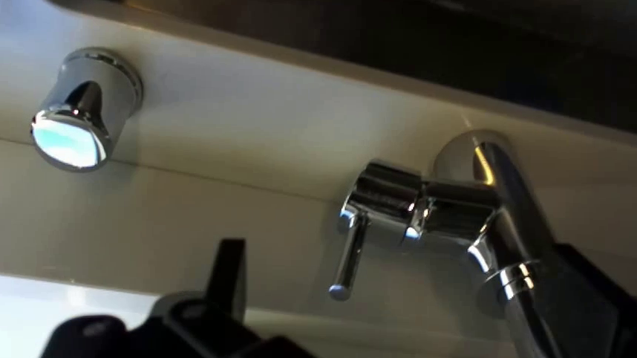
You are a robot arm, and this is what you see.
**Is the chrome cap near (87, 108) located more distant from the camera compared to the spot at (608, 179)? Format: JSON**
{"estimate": false}

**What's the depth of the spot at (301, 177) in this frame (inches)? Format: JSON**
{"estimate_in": 14.9}

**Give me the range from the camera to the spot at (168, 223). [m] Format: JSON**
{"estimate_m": 0.333}

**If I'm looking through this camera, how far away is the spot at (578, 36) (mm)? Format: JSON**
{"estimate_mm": 514}

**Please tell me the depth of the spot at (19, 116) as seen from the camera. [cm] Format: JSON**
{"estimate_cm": 32.6}

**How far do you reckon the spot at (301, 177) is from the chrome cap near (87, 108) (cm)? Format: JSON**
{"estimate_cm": 15.4}

